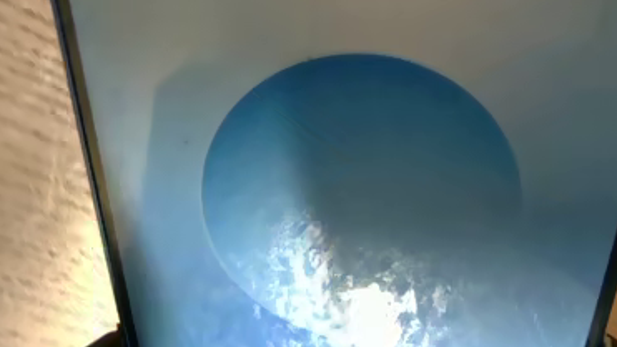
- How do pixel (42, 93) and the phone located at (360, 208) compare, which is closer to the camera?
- The phone located at (360, 208)
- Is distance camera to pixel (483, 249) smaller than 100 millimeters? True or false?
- True
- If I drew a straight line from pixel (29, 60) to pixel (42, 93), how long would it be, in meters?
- Around 0.007 meters
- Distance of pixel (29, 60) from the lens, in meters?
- Around 0.118 meters
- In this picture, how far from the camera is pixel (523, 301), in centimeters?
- Around 7.9 centimeters
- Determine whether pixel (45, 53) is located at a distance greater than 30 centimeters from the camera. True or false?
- False
